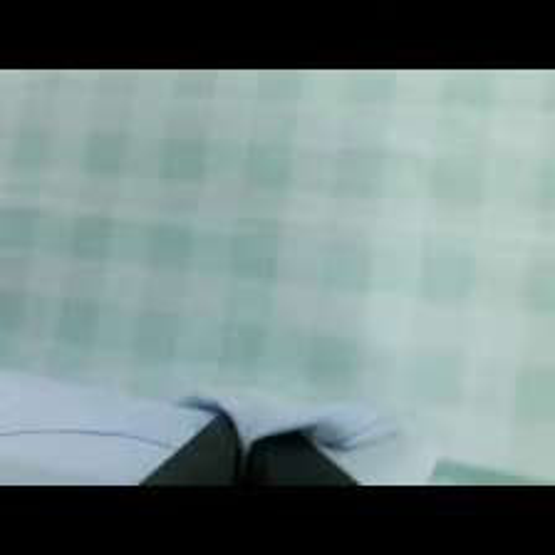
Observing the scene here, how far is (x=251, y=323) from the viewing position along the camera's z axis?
19.06 inches

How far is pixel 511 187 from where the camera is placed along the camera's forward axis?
449 millimetres

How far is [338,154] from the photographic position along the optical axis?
487mm

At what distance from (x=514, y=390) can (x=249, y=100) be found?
330 mm

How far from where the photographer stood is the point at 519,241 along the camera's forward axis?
0.441 meters

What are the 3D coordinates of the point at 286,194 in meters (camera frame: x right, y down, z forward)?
(0.039, -0.099, 0.492)

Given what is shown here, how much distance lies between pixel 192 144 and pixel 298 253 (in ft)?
0.476

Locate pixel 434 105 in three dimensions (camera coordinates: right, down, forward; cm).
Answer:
(16.2, -17.0, 47.5)

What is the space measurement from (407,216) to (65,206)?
1.026 feet

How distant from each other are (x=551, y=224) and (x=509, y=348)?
0.101m

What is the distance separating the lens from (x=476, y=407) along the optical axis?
1.421 ft

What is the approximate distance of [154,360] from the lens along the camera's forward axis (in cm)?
50.0

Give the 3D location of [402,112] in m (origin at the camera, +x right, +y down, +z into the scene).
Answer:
(0.137, -0.166, 0.481)

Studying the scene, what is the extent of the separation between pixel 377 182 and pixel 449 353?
0.498 ft

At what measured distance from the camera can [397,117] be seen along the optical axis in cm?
48.2

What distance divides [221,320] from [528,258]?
24.8cm

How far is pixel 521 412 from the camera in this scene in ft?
1.393

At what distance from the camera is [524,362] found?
0.429 meters
